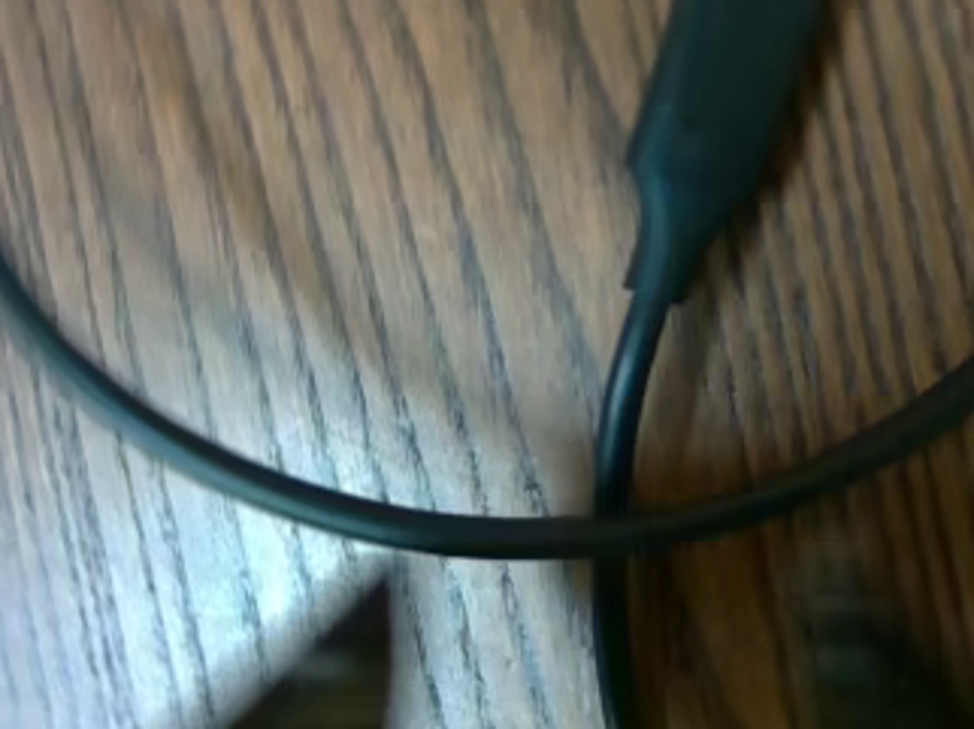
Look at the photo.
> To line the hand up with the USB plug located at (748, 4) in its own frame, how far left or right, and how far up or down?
1.4 cm right / 5.2 cm up
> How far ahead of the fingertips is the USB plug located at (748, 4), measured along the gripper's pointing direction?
3.4 cm
